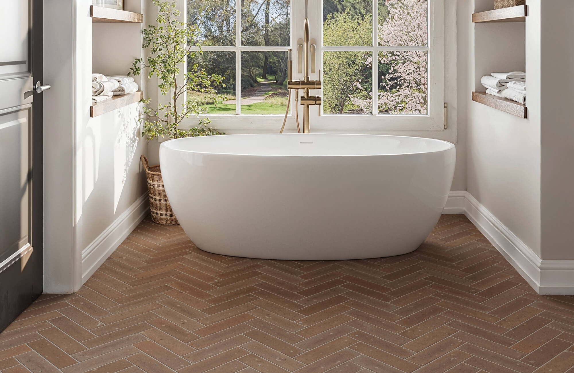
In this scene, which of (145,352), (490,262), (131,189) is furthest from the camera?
(131,189)

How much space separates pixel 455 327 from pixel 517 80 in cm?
155

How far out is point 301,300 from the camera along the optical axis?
7.80ft

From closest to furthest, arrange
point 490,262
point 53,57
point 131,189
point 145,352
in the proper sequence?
point 145,352
point 53,57
point 490,262
point 131,189

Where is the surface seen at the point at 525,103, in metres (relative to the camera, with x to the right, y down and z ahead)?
(1.12, -0.39, 2.63)

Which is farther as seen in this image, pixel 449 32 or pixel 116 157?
pixel 449 32

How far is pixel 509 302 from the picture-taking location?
235 cm

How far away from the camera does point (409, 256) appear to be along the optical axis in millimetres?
2945

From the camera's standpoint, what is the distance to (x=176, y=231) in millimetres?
3459

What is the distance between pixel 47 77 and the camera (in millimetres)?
2363

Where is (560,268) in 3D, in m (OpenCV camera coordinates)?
(1.20, 0.36, 2.45)

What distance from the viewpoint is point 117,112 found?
3.17 m

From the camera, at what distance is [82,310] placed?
2.28 m

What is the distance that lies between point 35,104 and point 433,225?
201cm

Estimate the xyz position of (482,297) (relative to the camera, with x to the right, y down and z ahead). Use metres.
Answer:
(0.84, 0.48, 2.40)

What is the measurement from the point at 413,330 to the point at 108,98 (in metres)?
2.00

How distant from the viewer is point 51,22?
7.69ft

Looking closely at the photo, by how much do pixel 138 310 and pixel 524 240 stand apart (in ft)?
5.95

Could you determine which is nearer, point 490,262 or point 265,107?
point 490,262

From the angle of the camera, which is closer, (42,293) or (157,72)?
(42,293)

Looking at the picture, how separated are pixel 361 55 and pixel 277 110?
0.70 metres

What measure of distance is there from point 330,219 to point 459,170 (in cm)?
157

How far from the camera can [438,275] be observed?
268 cm
